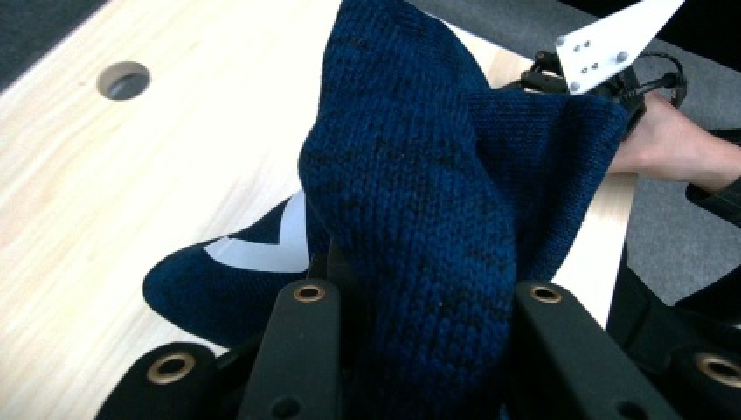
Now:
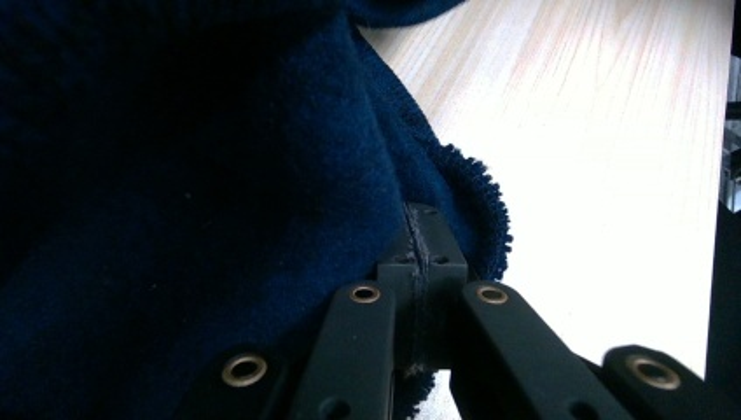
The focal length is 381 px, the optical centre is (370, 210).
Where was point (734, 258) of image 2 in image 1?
[669, 333]
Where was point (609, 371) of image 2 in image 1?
on the gripper
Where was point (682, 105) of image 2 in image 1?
[590, 277]
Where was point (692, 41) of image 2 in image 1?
[600, 231]
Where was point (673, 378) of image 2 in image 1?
on the gripper
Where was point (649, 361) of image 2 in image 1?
on the gripper
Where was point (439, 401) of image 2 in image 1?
out of view
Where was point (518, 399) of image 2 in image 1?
on the gripper
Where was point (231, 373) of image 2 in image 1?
on the gripper
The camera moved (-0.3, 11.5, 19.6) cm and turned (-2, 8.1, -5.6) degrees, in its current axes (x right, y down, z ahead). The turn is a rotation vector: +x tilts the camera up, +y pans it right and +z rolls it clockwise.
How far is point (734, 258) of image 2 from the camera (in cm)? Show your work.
In image 1: (669, 333)
Lens distortion: small
With the camera's turn undone = (669, 333) rotated by (2, -8.1, 5.6) degrees = (577, 331)
Shift in x = 577 - 734 = -157 px
Pixels from centre = 577 - 370 = 207 px
Depth = (focal length * move right - pixels from centre * move ahead) / shift = (381 * (-0.3) - 207 * 19.6) / (-157) = (-114.3 - 4057.2) / (-157) = -4171.5 / (-157) = 26.6 cm
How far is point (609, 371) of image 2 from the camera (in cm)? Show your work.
In image 1: it moves with the camera, so can't triangulate
Estimated depth: about 5.7 cm
